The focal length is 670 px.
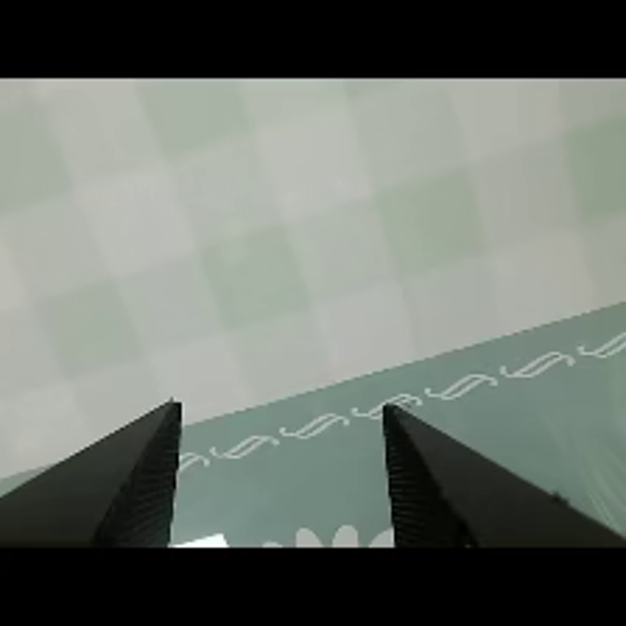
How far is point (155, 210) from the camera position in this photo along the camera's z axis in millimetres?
286

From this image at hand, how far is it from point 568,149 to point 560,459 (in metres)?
0.147

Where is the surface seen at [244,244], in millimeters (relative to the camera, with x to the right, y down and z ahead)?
(-20, -34, 291)

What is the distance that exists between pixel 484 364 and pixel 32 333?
207 mm

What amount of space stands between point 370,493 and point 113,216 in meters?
0.180

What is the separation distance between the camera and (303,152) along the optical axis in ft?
0.907

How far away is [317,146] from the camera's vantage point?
0.276 metres

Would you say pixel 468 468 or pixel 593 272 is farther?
pixel 593 272

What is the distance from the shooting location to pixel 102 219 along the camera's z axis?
0.287 metres

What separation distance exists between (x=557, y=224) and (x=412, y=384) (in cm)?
9.4

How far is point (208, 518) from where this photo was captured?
1.113 feet

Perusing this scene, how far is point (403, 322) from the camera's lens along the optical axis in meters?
0.302

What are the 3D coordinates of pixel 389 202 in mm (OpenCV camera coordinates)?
(41, -51, 284)

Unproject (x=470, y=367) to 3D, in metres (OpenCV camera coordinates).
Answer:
(0.083, 0.020, 0.309)

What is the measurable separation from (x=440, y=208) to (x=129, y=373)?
0.158 meters

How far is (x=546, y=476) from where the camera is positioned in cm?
32.8

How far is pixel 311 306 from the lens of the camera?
30.0 cm

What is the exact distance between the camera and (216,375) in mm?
312

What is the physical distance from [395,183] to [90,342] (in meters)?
0.153

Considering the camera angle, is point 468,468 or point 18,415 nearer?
point 468,468

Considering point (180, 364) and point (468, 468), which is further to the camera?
point (180, 364)
